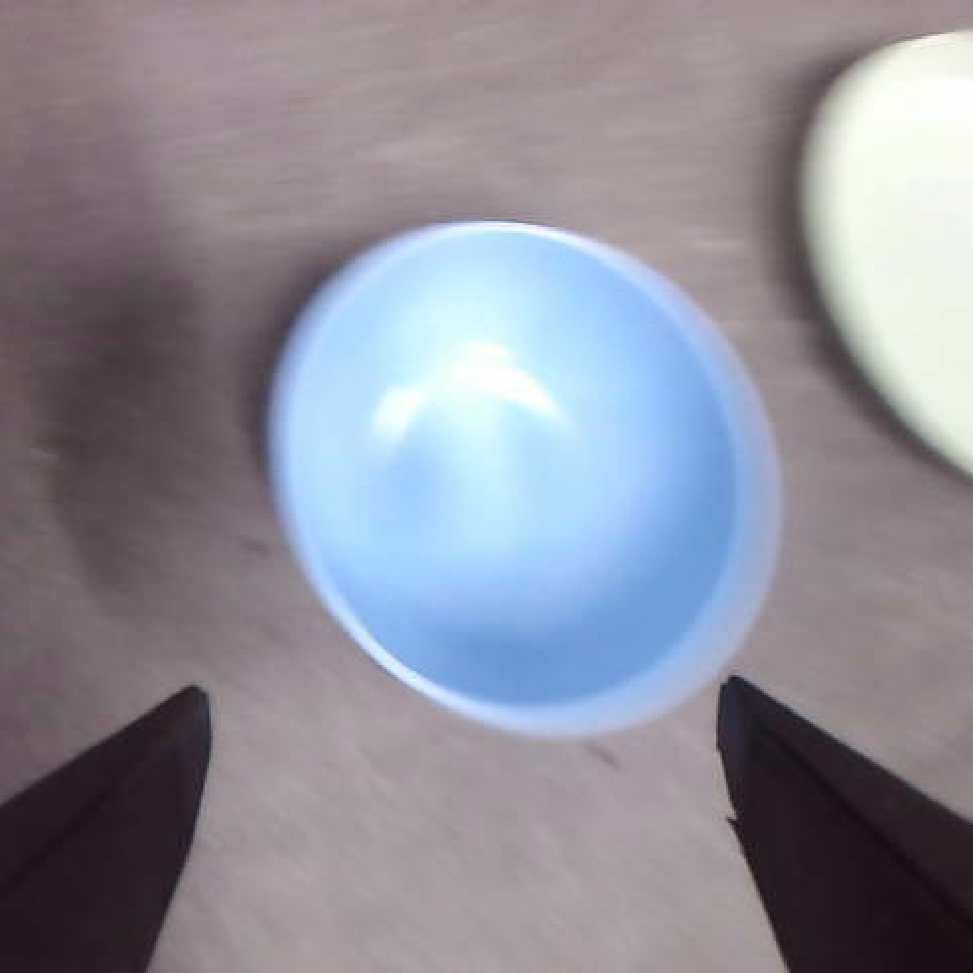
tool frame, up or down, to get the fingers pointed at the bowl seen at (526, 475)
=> down
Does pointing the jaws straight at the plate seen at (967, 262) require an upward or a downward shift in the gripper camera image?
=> up
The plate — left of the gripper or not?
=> no
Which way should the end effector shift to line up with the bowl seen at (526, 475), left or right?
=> right
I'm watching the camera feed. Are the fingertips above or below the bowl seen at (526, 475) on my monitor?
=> below
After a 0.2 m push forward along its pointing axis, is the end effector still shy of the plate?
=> yes
